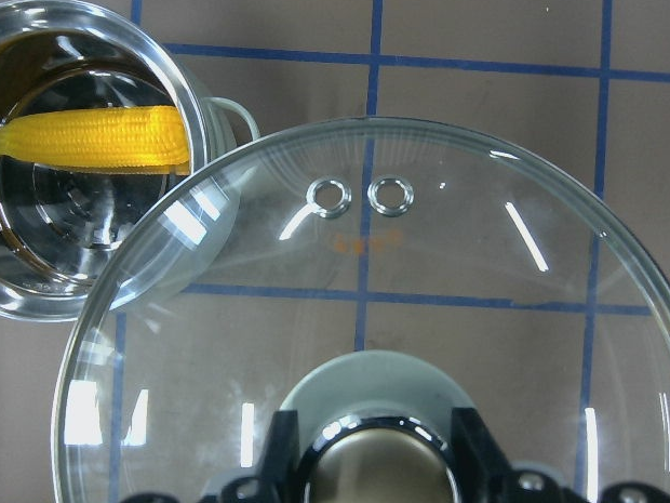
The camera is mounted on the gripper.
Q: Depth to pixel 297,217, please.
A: about 238 mm
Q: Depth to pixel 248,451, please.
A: about 242 mm
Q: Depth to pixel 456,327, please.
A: about 494 mm
